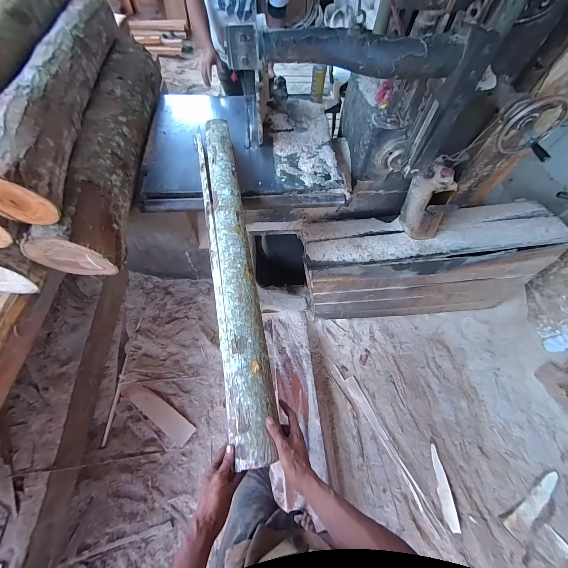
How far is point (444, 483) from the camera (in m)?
1.268
